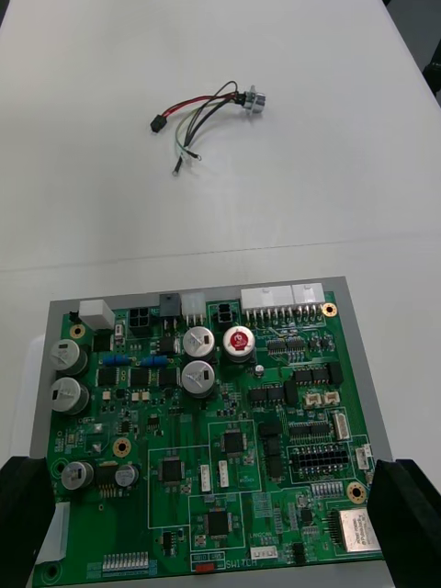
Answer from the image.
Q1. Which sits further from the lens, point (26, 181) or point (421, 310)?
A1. Point (26, 181).

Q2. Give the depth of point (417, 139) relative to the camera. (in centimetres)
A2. Roughly 49.4 centimeters.

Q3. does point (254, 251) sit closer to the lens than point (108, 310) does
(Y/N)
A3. N.

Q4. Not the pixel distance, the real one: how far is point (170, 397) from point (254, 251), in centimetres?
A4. Roughly 24.6 centimeters.

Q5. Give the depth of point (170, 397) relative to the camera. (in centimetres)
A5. Roughly 20.7 centimeters.

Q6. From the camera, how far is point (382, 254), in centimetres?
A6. Roughly 40.7 centimeters.

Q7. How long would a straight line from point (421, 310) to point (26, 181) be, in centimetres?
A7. Roughly 51.3 centimeters.

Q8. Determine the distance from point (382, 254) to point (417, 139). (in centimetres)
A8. Roughly 21.1 centimeters.

